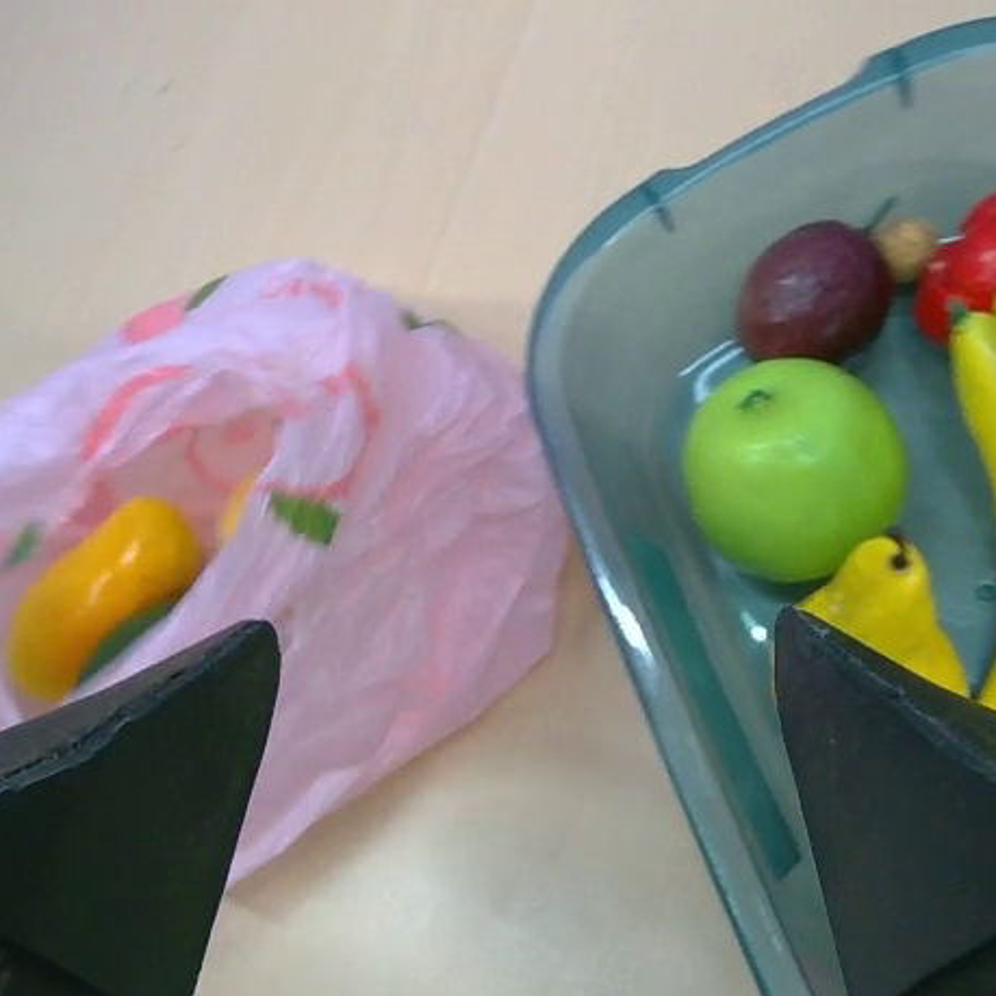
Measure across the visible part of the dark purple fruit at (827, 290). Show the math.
Real size ≈ 5.9 cm
Edge pixels: (740, 286), (896, 294)
Size in the image = √((896 - 740)² + (294 - 286)²) = 156 px
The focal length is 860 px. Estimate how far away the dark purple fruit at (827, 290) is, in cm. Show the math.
Depth = focal length · real size / size in the image = 860 · 5.9 / 156 = 32.5 cm
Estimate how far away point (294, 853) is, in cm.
38.7
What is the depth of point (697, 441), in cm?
31.0
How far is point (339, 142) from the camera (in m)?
0.508
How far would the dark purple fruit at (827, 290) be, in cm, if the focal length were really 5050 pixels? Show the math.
Depth = focal length · real size / size in the image = 5050 · 5.9 / 156 = 191.0 cm
